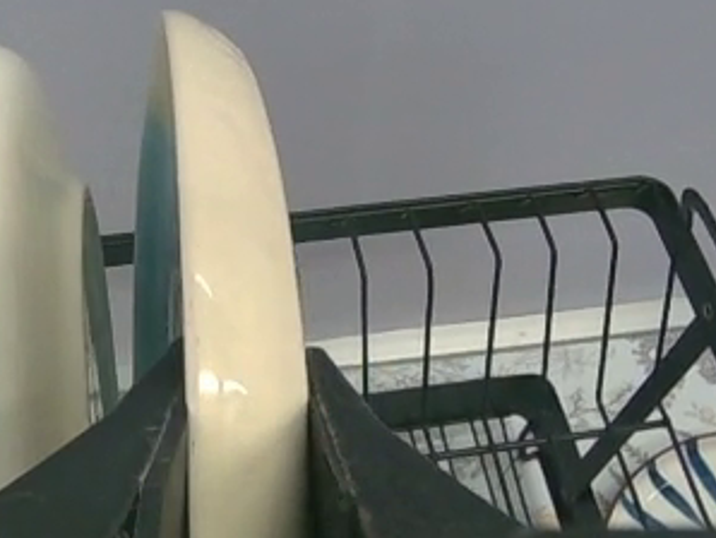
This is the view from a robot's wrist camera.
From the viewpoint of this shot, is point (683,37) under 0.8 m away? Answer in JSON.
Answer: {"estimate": true}
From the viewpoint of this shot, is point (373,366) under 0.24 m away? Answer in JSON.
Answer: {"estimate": false}
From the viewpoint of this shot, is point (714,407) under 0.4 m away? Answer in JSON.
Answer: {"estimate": false}
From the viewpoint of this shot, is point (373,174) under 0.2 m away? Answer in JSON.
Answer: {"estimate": false}
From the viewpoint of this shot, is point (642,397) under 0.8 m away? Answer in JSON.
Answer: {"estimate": true}
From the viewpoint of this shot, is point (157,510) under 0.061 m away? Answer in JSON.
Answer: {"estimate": false}
